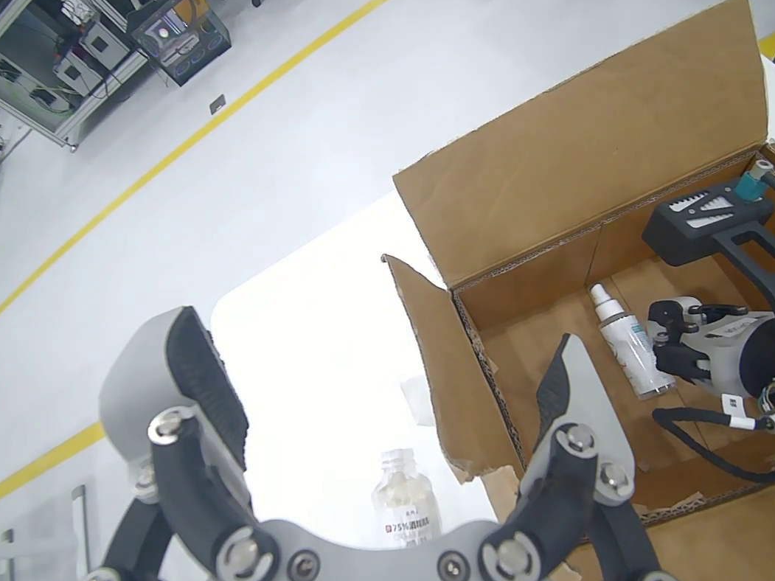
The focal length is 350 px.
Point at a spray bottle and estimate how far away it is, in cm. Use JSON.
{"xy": [624, 341], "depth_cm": 38.2}
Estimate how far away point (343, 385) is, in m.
0.539
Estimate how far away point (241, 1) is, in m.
2.422
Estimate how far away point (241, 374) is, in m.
0.622
